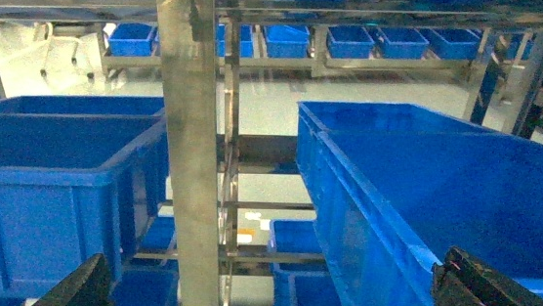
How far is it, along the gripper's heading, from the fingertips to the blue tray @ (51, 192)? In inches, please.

About 11.4 inches

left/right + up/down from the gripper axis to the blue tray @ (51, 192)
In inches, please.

Left 8.5 inches / down 6.4 inches

